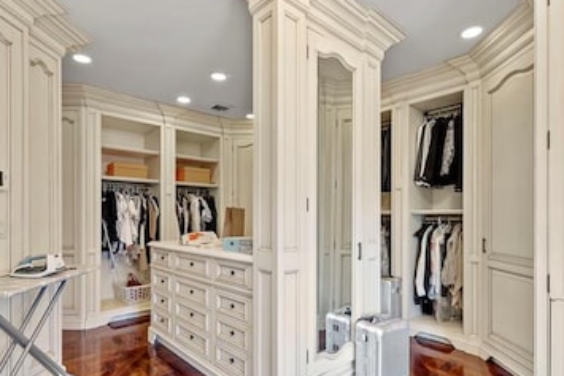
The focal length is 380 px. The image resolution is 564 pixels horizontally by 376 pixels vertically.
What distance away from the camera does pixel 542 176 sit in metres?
1.69

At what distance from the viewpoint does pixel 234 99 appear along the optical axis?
438 cm

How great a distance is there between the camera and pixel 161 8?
2.51m

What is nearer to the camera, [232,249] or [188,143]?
[232,249]

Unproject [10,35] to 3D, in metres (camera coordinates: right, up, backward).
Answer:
(-1.57, 0.87, -2.29)

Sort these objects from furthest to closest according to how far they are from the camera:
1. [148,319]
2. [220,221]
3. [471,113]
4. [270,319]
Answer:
[220,221], [148,319], [471,113], [270,319]

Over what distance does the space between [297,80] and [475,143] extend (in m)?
1.91

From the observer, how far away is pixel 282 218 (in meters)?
2.06

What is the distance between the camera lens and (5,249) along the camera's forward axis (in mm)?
2180

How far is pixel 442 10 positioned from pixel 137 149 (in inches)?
141

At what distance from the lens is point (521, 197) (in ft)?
9.03

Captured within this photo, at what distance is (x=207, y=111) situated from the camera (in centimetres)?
495

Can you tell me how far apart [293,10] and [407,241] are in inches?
93.8

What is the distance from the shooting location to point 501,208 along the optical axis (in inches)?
117

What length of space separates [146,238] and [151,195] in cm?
55

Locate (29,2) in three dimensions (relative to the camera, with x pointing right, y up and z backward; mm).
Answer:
(-1504, 1093, -2368)

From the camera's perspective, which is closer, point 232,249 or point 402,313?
point 232,249

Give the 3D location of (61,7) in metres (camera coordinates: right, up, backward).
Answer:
(-1.40, 1.14, -2.52)

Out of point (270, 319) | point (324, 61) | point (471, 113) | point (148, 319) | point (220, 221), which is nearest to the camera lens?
point (270, 319)

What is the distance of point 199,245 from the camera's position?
3.09 meters

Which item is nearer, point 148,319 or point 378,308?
point 378,308

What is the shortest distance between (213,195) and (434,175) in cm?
304

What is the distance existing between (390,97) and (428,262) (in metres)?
1.67
